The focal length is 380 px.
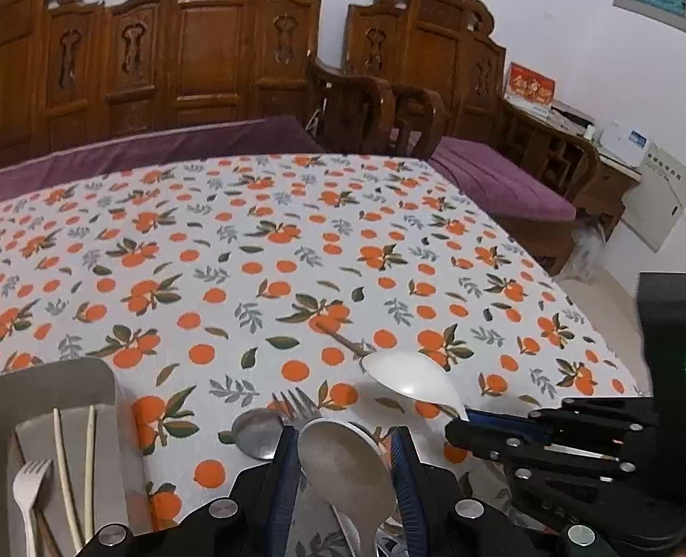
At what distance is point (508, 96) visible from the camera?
1415mm

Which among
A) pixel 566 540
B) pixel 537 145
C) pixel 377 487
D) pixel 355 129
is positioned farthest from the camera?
pixel 537 145

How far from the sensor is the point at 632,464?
4.50 inches

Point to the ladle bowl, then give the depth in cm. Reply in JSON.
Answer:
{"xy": [408, 377], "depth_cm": 20.8}

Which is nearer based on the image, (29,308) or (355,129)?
(29,308)

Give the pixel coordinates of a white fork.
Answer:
(30,490)

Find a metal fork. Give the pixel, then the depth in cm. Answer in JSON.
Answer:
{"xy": [299, 405], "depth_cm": 25.8}

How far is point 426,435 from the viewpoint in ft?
0.847

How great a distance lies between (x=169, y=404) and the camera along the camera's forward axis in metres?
0.242

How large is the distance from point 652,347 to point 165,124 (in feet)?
4.148

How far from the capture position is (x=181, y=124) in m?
1.054

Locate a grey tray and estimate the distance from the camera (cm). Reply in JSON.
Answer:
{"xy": [41, 380], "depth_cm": 19.0}

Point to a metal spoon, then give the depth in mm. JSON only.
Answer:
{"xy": [347, 471], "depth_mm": 122}

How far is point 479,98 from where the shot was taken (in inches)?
54.01

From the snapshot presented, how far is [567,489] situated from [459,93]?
153.4cm

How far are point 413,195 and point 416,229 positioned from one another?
4.46 inches

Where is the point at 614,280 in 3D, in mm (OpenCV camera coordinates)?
(1310, -50, 1486)

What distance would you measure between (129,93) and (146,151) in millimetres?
289

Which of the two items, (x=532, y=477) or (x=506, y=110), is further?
(x=506, y=110)

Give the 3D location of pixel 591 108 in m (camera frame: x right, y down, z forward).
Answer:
(1.246, -0.943, 1.484)

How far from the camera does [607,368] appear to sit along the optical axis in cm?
35.7

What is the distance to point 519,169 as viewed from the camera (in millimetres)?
1238
